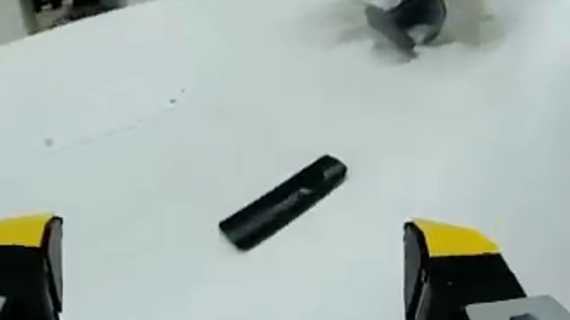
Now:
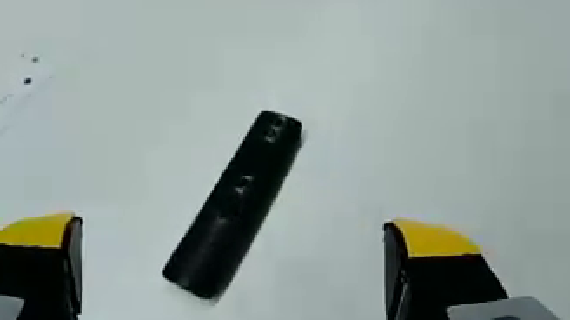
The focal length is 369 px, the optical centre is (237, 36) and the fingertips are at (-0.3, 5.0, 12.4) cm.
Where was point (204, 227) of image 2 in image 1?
[260, 209]
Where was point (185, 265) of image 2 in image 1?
[236, 225]
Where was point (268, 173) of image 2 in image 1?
[316, 191]
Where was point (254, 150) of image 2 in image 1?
[310, 174]
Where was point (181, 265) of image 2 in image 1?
[234, 224]
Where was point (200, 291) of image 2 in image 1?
[239, 242]
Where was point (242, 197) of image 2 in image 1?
[294, 199]
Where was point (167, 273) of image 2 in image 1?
[222, 226]
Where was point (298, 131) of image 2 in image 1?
[343, 173]
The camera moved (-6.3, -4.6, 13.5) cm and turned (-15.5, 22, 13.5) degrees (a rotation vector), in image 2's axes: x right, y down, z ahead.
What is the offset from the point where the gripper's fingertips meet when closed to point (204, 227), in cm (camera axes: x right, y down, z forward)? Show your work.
Same point in image 1: (260, 209)
Lens distortion: large, but it has little effect on this depth
Corrected for the turn = (260, 209) rotated by (15.5, -22, -13.5) degrees = (146, 109)
Disparity in y = 109 − 227 = -118 px
Pixels from centre = 109 − 36 = 73 px
Depth = (focal length × move down − pixels from centre × move ahead) ÷ disparity = (369 × (-4.6) − 73 × 13.5) ÷ (-118) = (-1697.4 − 985.5) ÷ (-118) = -2682.9 ÷ (-118) = 22.7 cm
Right of the camera ≈ -2.3 cm
Down from the camera ≈ 12.9 cm
From the fingertips = (right, down, depth) − fingertips = (-2.3, 12.9, 22.7) − (-0.3, 5.0, 12.4) = (-2.0, 7.9, 10.3) cm
Between the fingers? no
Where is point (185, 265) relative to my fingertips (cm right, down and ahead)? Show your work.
Same point in image 1: (236, 225)
Lens distortion: too large to triangulate
Estimated depth ≈ 20.2 cm
Right of the camera ≈ -3.3 cm
Down from the camera ≈ 14.6 cm
From the fingertips = (right, down, depth) − fingertips = (-3.3, 14.6, 20.2) − (-0.3, 5.0, 12.4) = (-3.0, 9.6, 7.8) cm
Between the fingers? no
